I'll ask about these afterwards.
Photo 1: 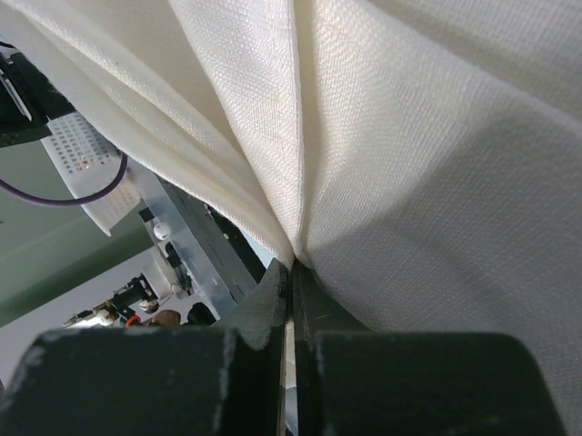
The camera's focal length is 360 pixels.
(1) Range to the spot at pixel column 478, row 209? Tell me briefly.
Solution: Somewhere near 67 millimetres.
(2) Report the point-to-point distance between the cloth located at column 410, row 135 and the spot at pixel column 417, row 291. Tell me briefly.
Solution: Approximately 44 millimetres.
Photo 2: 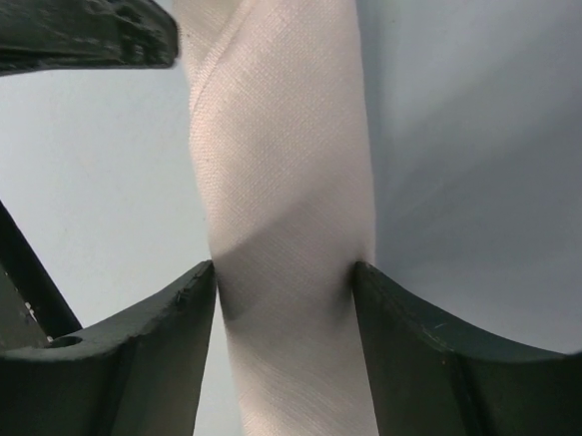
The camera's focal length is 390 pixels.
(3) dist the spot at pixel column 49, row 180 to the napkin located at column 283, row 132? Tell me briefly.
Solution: Roughly 182 millimetres in a straight line.
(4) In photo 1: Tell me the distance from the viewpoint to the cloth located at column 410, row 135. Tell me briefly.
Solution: Depth: 72 millimetres.
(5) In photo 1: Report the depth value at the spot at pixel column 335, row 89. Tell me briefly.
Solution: Approximately 83 millimetres.
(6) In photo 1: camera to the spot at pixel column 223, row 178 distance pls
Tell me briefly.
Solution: Roughly 125 millimetres.
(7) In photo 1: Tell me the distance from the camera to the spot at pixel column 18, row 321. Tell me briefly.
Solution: It's roughly 1779 millimetres from the lens.
